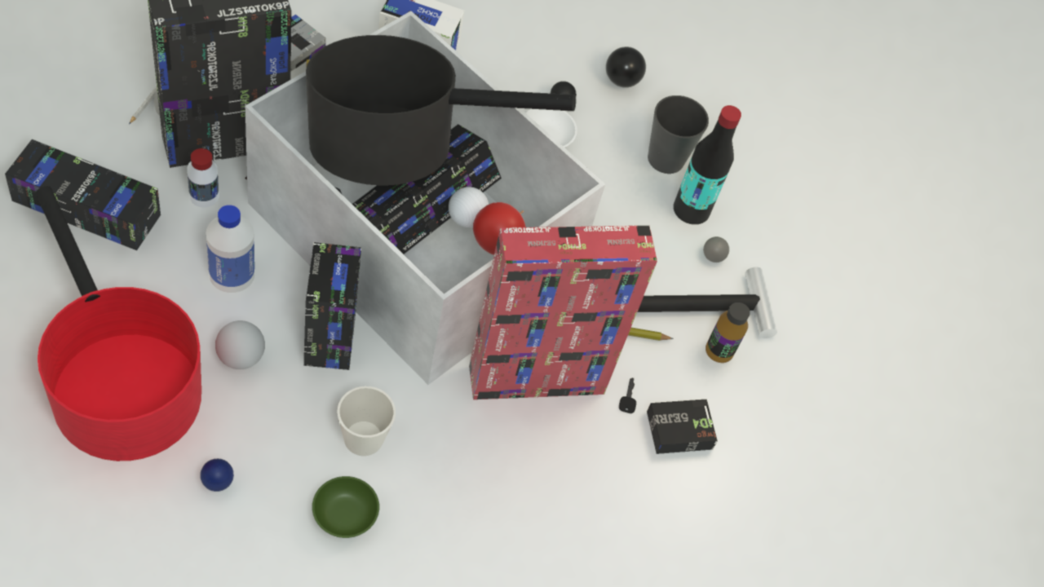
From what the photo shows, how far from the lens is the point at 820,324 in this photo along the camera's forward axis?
210.6 cm

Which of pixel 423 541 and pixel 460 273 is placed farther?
pixel 460 273

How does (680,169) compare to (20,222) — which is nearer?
(20,222)

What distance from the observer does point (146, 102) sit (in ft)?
7.022

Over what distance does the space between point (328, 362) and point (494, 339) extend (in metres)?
0.260

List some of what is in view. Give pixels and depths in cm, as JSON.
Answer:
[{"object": "box", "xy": [682, 426], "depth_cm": 194.1}, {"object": "ball", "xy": [240, 345], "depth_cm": 187.0}]

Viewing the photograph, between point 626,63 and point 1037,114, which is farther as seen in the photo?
point 1037,114

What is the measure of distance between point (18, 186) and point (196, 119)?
0.868 feet

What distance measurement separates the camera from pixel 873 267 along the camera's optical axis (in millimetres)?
2180

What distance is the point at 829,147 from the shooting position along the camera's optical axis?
230.6cm

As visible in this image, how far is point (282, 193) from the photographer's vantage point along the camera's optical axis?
196.1cm

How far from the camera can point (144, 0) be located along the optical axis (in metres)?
2.264

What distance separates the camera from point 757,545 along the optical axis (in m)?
1.888

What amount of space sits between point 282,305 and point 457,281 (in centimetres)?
25.6

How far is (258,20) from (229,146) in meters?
0.261

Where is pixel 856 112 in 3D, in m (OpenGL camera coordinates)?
(0.565, 0.306, -2.359)

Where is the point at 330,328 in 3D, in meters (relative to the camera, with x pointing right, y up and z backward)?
(-0.253, -0.046, -1.853)

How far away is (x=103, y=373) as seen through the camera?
1.882 m
